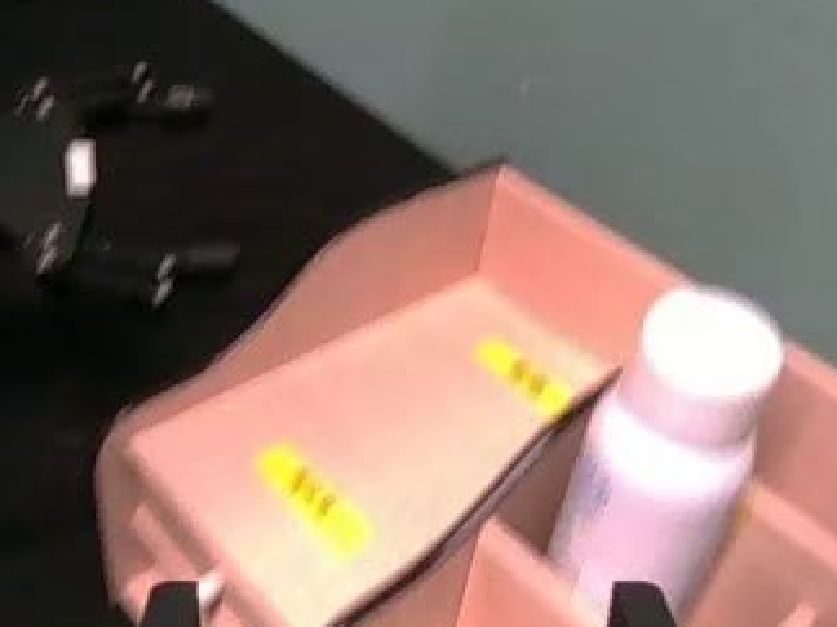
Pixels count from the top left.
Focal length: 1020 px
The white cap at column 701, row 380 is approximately three centimetres in width.
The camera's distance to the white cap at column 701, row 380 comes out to twenty-four centimetres.
